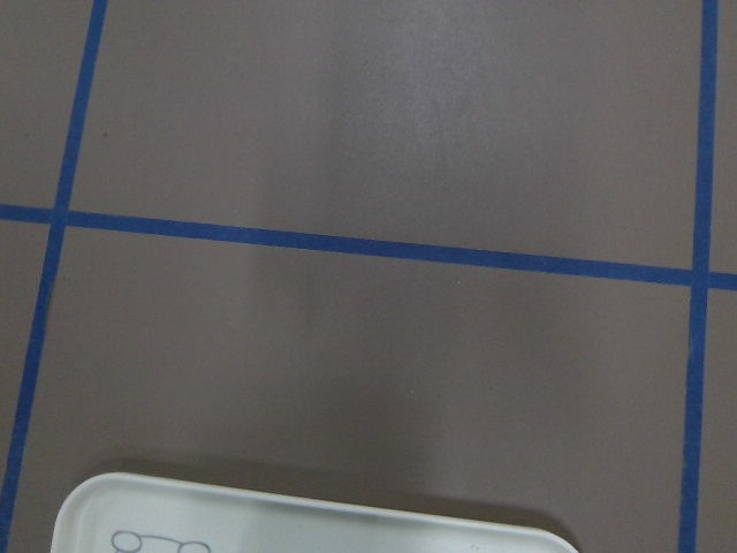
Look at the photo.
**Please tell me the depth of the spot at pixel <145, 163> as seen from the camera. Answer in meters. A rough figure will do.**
0.35 meters

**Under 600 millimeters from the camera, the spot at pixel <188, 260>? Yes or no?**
yes

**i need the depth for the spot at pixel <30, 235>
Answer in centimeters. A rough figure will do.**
35 centimeters

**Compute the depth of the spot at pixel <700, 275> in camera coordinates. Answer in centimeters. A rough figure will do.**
33 centimeters

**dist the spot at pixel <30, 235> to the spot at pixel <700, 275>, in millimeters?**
428 millimeters

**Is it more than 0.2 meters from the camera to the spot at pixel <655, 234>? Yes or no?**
yes

